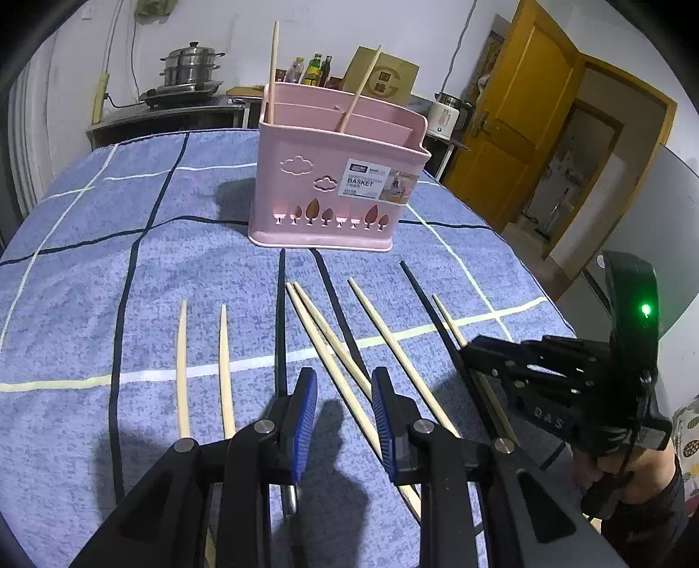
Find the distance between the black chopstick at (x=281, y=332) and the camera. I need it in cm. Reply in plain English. The black chopstick at (x=281, y=332) lies at roughly 17.6 cm from the camera.
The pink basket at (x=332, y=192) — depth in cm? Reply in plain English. The pink basket at (x=332, y=192) lies at roughly 21.1 cm from the camera.
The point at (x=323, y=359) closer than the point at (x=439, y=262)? yep
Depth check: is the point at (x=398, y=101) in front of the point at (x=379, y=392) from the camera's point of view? nope
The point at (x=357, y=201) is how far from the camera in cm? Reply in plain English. The estimated depth of the point at (x=357, y=201) from the camera is 22.4 cm.
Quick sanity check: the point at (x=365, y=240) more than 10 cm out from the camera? yep
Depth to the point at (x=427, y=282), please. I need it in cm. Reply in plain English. In this image, the depth of the point at (x=427, y=282) is roughly 25.7 cm.
